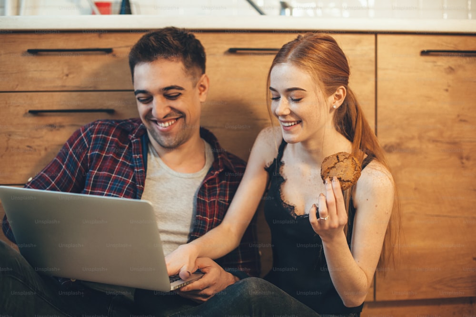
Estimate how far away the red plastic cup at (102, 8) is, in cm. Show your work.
Endpoints: (94, 3), (111, 3)
Real size ≈ 7.2 cm
Size in the image = 111 - 94 = 17 px
Focal length ≈ 410 px
Distance = focal length × real size / size in the image = 410 × 7.2 / 17 = 173.6 cm
